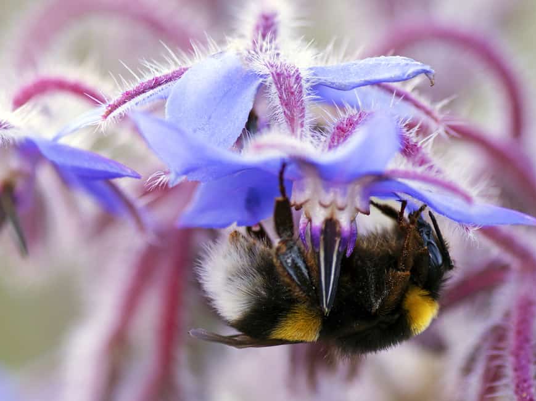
Question: What's the depth of the bumblebee @ <306, 287> in this frame? Use centimeters. No need to be exact. Say it as you would aloud.
Answer: Eight centimetres.

